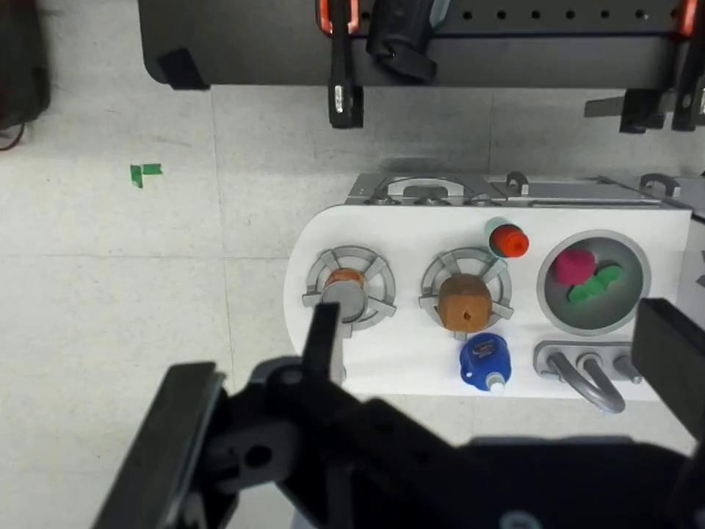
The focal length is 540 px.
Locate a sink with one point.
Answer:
[640, 290]

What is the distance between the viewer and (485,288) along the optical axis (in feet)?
2.434

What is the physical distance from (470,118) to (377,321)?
582mm

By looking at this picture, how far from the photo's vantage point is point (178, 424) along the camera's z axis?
0.331 feet

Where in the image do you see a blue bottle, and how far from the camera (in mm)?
[485, 359], 748 mm

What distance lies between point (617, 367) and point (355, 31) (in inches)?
24.25

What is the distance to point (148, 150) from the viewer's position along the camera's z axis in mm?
1253

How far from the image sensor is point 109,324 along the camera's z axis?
139.0 centimetres

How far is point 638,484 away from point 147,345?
1437mm

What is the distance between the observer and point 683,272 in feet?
2.410

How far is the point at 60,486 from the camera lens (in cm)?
154.9

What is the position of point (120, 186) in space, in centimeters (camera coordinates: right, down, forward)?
(-52.9, -17.8, 128.4)

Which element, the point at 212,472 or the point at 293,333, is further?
the point at 293,333

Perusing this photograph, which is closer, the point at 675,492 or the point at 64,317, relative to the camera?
the point at 675,492

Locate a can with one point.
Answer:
(344, 294)

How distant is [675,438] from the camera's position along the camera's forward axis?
4.263 ft

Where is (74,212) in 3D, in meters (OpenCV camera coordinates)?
(-0.645, -0.121, 1.312)

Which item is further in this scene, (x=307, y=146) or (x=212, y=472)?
(x=307, y=146)

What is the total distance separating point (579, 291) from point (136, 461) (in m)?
0.782

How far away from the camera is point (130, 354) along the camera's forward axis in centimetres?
140.8
